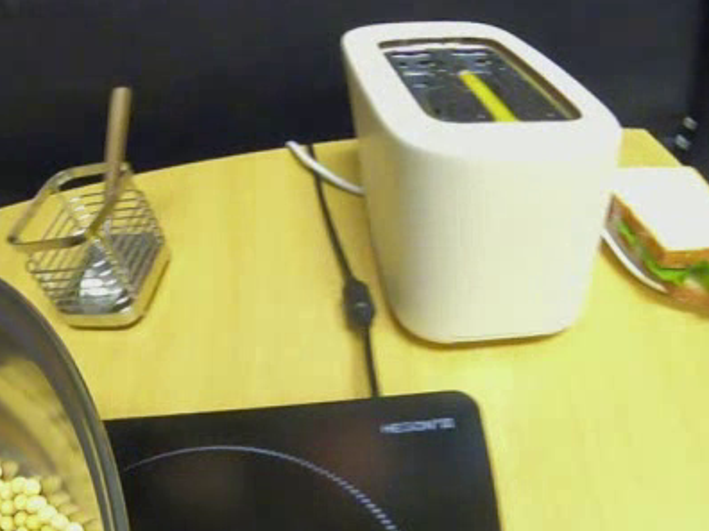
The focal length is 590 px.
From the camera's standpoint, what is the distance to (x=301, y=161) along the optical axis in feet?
1.865

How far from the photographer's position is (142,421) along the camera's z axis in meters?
0.276

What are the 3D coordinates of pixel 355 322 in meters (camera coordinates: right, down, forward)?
(0.001, 0.043, 0.387)

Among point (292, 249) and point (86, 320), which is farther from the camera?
point (292, 249)

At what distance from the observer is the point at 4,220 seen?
57.3cm

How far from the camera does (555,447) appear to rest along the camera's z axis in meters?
0.296

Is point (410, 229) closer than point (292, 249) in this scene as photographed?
Yes

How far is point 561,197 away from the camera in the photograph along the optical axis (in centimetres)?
27.5

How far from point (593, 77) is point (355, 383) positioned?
2.160 ft

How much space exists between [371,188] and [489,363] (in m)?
0.147

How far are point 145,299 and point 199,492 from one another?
22.0 cm

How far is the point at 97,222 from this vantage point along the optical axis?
0.361 metres

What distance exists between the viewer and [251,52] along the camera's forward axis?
0.642 metres

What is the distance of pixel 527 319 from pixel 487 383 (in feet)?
0.164

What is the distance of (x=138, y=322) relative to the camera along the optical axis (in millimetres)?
413

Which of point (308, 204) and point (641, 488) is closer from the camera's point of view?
point (641, 488)

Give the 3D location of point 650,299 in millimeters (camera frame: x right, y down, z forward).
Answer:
(217, 14, 380)

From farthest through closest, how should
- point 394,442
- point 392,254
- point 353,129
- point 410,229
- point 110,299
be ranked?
1. point 353,129
2. point 110,299
3. point 392,254
4. point 410,229
5. point 394,442

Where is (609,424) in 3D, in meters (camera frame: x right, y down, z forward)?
(0.155, 0.093, 0.305)

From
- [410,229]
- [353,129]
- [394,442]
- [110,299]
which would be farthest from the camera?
[353,129]

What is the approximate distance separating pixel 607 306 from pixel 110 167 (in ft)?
1.229

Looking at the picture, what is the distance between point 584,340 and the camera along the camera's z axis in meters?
0.356

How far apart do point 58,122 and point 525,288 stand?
2.003ft
